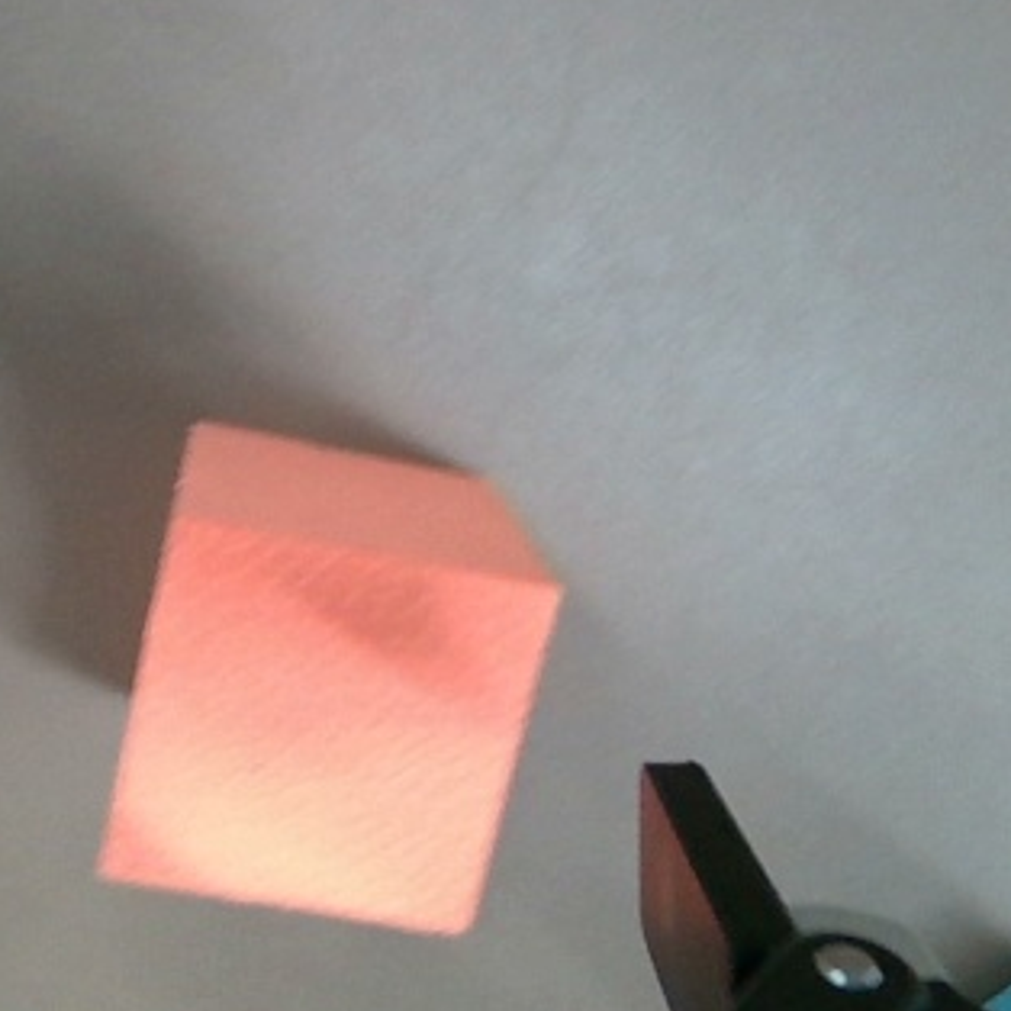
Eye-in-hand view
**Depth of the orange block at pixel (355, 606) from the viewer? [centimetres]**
18.6 centimetres

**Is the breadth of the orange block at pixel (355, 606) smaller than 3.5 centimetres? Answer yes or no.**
no

